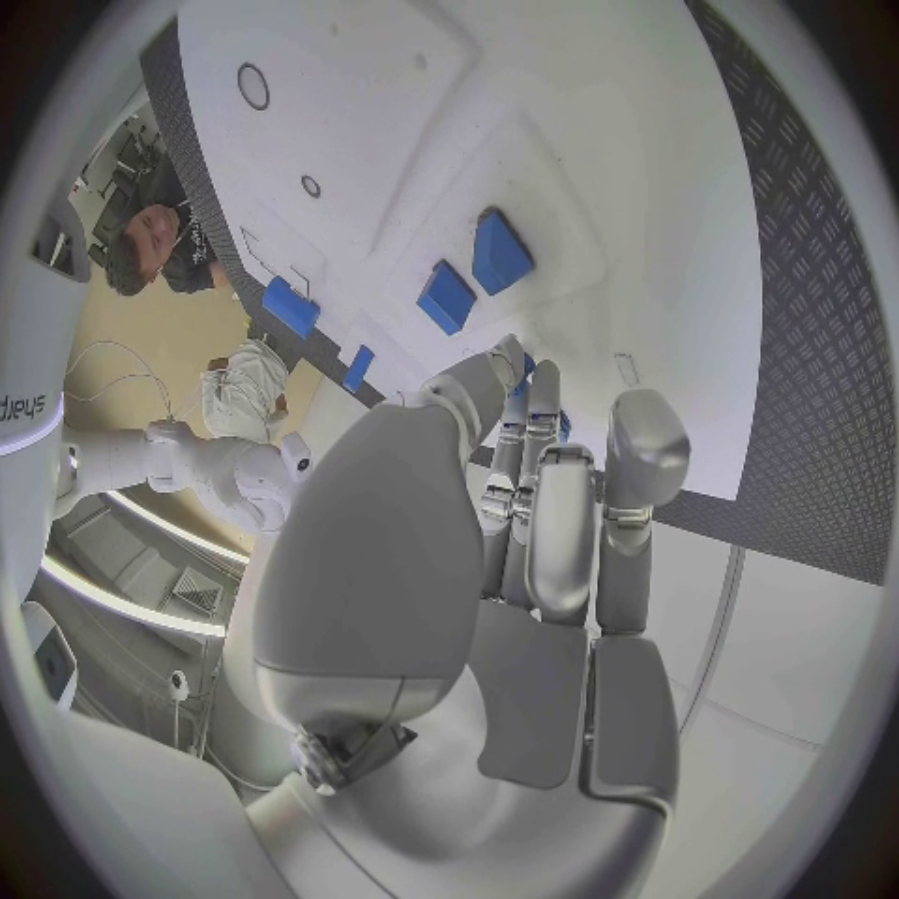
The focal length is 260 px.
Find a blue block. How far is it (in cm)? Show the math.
Location: (501, 257)
Edges: (477, 230), (514, 282)
Span in pixels = √((514 - 477)² + (282 - 230)²) = 64 px
Real span ≈ 2.0 cm
Depth = focal length × real span / span in pixels = 260 × 2.0 / 64 = 8.1 cm
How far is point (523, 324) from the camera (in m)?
0.121
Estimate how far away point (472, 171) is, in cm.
6.5
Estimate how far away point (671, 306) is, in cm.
6.8
